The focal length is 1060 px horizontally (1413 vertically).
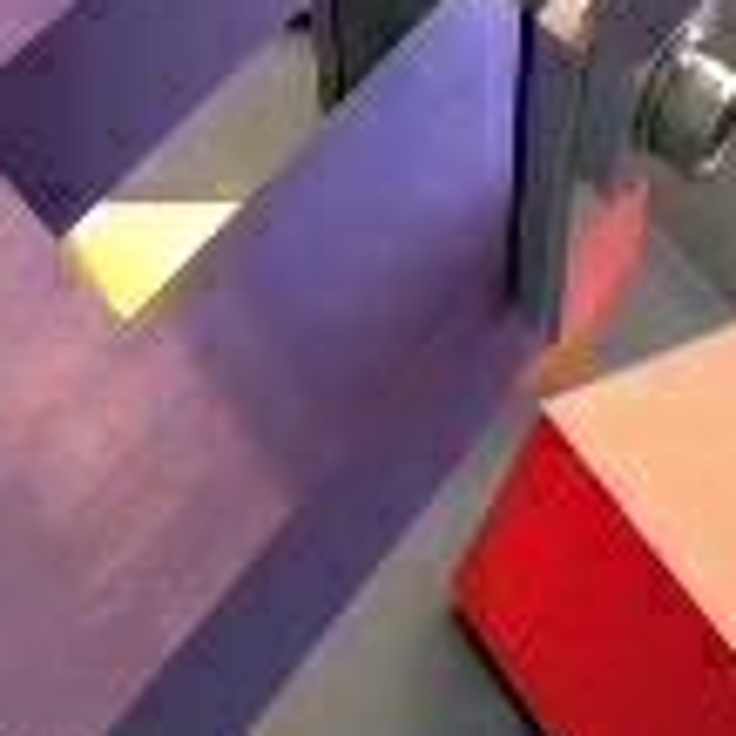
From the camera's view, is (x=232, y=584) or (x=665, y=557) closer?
(x=232, y=584)

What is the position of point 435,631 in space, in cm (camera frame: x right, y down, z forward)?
(1.8, 5.2, 27.5)

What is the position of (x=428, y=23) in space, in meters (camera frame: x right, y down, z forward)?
(0.012, -0.051, 0.208)

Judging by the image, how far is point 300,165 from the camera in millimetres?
196

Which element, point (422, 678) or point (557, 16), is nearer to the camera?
point (557, 16)

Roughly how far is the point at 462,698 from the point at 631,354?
0.202m

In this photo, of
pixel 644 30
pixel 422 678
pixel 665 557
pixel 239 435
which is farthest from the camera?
pixel 422 678

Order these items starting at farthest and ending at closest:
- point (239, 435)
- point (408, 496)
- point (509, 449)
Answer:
1. point (509, 449)
2. point (408, 496)
3. point (239, 435)

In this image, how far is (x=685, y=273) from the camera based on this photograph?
526 millimetres

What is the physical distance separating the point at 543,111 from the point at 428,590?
144mm

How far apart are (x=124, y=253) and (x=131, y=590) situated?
0.097 meters

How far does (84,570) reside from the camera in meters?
0.165

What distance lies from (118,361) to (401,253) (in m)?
0.051

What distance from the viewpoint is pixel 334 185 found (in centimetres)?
19.4

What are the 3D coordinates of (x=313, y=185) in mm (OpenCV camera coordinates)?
(-10, -25, 194)

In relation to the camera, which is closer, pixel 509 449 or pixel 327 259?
pixel 327 259

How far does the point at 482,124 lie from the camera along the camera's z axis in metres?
0.197

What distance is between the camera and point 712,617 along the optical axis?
9.21 inches

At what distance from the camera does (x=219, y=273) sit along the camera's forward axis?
0.186 metres

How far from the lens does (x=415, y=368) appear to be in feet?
0.585

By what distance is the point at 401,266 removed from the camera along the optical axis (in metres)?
0.185

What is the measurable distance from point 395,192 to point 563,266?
0.032 m

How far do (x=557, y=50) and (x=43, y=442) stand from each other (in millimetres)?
94
